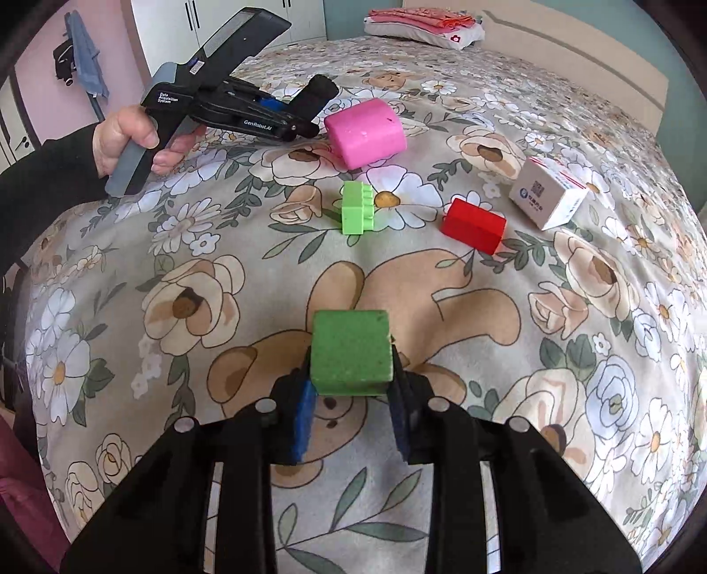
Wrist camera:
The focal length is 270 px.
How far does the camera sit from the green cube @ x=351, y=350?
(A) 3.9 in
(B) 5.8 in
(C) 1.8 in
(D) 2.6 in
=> A
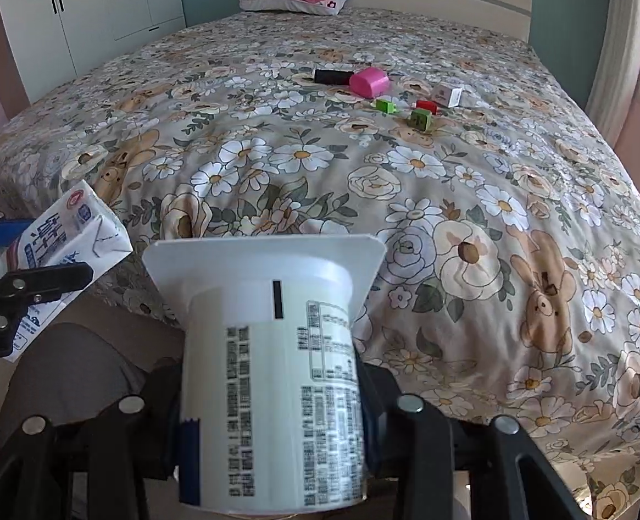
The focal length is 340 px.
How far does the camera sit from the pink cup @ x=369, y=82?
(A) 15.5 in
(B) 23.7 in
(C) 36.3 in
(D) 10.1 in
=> B
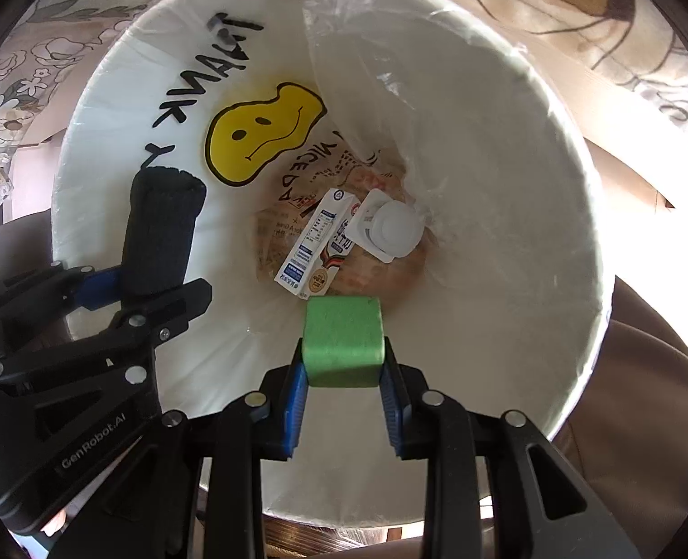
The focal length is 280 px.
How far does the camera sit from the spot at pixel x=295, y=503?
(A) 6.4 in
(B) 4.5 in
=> B
